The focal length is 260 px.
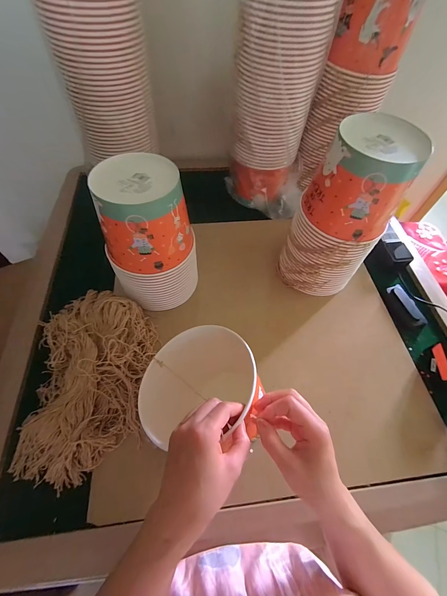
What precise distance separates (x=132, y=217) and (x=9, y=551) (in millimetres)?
620

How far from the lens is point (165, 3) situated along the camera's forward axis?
634mm

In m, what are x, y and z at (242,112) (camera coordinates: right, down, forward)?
(0.040, -0.384, 0.543)

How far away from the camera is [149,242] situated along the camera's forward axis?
0.403 metres

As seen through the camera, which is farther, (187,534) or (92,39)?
(92,39)

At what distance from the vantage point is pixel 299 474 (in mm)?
263

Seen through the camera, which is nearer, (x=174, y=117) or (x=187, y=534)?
(x=187, y=534)

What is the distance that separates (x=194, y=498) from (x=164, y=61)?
945 mm

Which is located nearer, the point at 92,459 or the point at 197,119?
the point at 92,459

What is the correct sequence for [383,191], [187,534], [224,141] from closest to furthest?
[187,534] < [383,191] < [224,141]

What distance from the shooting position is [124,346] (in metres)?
0.467

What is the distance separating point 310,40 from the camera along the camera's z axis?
44.0 centimetres

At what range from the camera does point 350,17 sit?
1.549 ft

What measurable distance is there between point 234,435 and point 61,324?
38.9 cm

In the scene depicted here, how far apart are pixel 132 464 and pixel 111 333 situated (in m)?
0.214

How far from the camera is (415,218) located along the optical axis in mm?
1244

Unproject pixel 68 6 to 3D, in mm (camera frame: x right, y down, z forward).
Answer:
(-224, -421, 379)

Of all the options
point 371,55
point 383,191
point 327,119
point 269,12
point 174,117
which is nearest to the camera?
point 383,191

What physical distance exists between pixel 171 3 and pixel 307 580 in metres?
1.112

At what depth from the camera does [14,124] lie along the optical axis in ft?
2.973

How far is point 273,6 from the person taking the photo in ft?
1.331

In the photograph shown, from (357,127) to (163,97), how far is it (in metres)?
0.607

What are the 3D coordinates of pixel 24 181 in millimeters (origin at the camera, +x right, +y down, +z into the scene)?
(-748, -440, 986)
